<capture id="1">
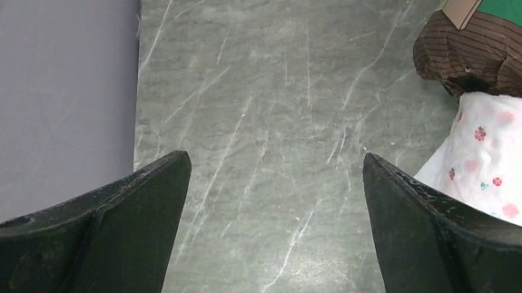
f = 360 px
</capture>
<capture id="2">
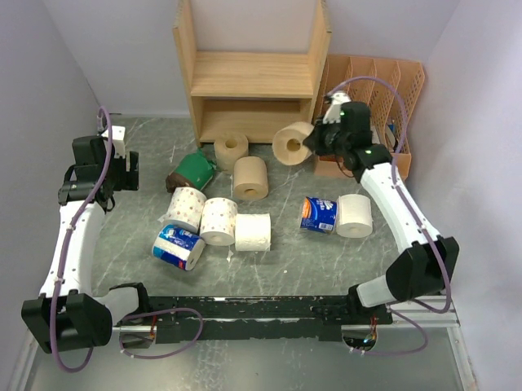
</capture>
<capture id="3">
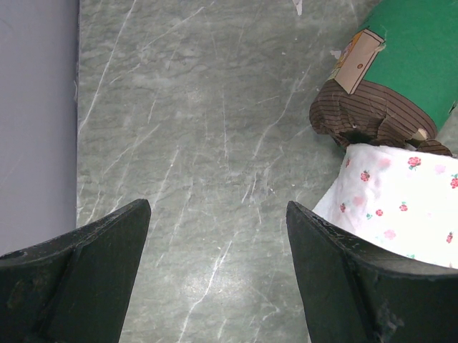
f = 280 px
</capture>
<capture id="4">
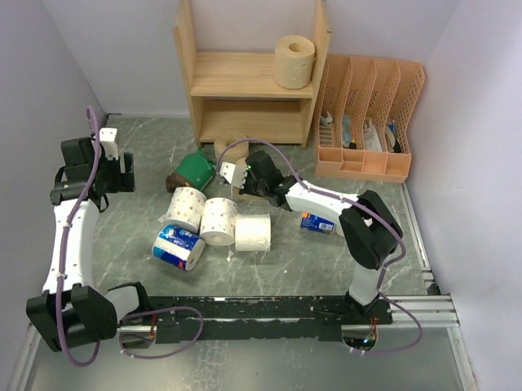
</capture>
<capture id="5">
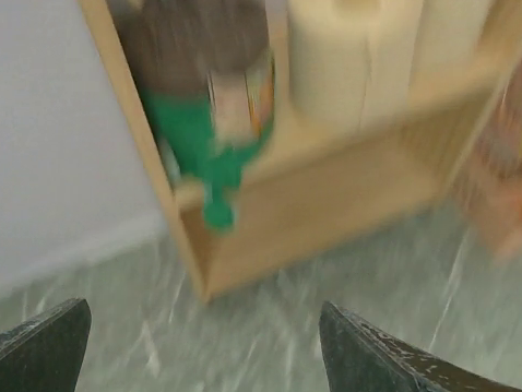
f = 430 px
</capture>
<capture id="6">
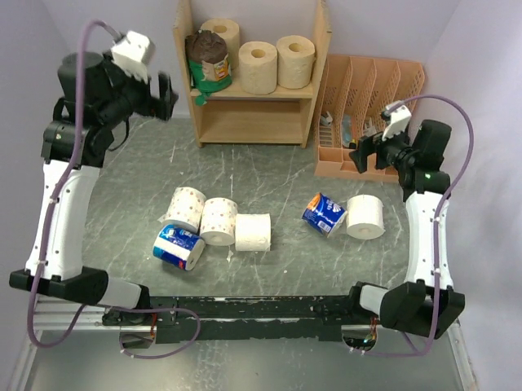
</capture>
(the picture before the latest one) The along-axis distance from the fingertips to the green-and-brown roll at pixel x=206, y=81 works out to 8.3 inches.
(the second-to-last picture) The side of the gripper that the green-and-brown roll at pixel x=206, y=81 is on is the left.
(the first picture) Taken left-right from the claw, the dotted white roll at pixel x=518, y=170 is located 5.8 inches right.
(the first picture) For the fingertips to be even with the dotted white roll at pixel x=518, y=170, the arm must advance 1.6 inches.
